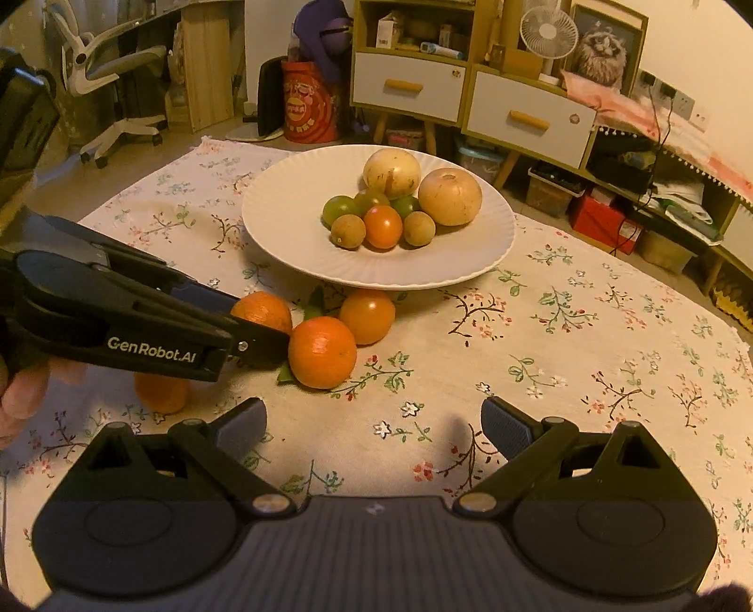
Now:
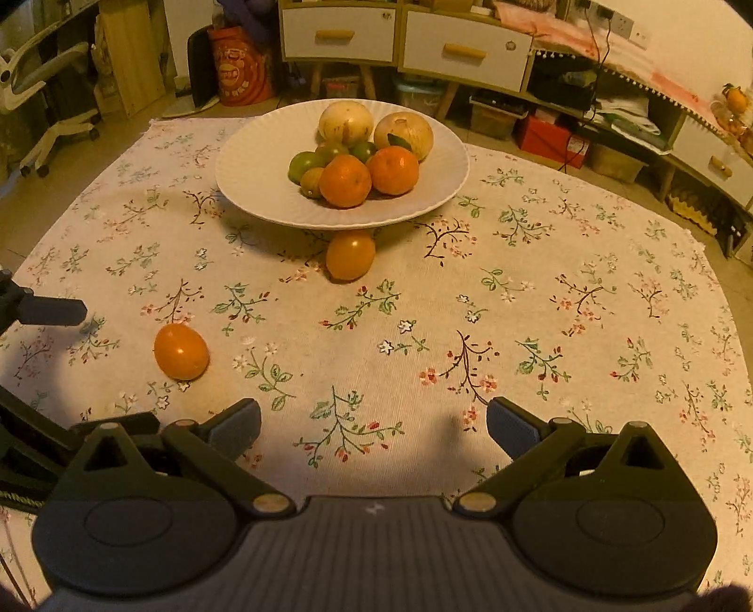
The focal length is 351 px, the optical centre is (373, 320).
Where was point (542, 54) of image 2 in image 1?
[605, 131]
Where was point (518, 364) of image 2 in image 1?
hidden
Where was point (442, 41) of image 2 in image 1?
[508, 106]
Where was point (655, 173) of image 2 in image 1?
[703, 265]
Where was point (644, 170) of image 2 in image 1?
[693, 261]
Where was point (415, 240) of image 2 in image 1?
[442, 312]
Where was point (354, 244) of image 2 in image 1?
[371, 305]
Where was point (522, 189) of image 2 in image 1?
[569, 270]
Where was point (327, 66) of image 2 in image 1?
[392, 117]
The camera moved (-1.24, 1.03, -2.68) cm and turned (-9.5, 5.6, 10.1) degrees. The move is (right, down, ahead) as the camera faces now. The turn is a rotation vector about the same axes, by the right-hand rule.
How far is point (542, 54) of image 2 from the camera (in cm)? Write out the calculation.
Same point in image 1: (605, 131)
Lens distortion: too large to triangulate
Depth by eye ≈ 68.3 cm
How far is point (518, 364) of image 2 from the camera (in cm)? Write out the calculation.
Same point in image 1: hidden, so can't triangulate
Depth by eye ≈ 19.9 cm
